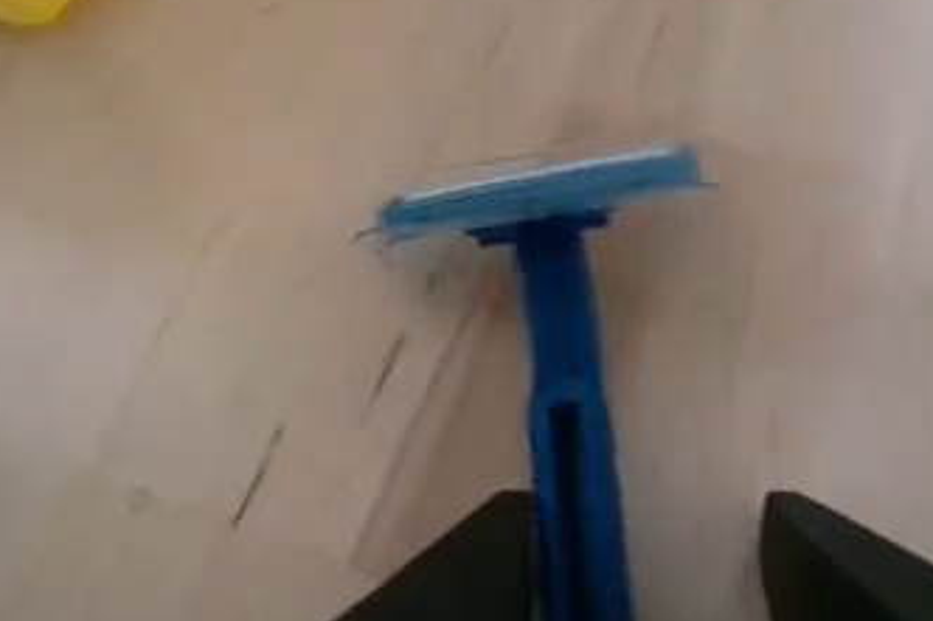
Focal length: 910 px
1. Distance between end-effector fingertips and the blue razor at (569, 403) in cm? Roughly is fine. Tell me briefly.
Estimated at 2 centimetres.
